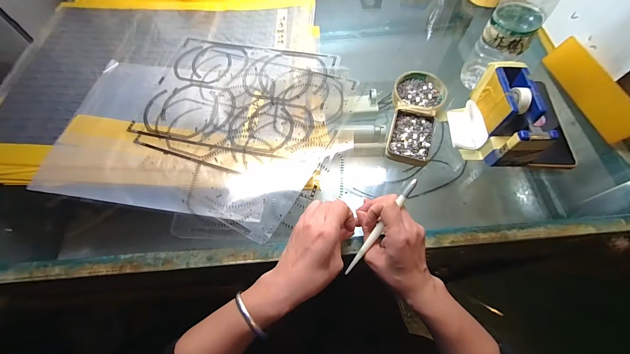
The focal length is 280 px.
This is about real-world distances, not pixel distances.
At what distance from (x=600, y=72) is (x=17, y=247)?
100.4 centimetres

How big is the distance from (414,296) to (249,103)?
1.210ft

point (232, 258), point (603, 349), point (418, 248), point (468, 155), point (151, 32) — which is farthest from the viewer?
point (603, 349)

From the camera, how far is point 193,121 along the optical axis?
439 millimetres

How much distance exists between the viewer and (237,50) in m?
0.517

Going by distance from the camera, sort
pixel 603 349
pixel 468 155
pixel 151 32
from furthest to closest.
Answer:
1. pixel 603 349
2. pixel 151 32
3. pixel 468 155

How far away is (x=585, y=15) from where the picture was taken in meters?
0.465

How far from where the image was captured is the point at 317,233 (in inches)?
11.90

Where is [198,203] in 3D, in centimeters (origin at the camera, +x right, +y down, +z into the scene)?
(-15.7, 3.6, 37.2)

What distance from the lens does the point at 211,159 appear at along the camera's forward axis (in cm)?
40.2

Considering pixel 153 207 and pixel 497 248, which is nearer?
pixel 153 207

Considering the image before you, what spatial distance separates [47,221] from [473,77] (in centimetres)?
82.4

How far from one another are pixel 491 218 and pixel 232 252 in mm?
485

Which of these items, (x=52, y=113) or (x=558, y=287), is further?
(x=558, y=287)

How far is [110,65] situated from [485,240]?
67.6cm

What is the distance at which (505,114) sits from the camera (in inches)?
14.29

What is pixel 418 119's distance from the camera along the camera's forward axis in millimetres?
438

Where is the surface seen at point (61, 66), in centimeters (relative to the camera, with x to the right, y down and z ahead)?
(-46.9, -20.4, 51.0)

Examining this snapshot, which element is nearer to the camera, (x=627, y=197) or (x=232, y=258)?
(x=232, y=258)

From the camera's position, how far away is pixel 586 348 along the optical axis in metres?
0.922

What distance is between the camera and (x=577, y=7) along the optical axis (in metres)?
0.476

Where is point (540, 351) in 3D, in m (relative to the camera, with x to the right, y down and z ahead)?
(0.795, 0.615, 0.970)

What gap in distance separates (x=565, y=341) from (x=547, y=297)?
0.449 ft
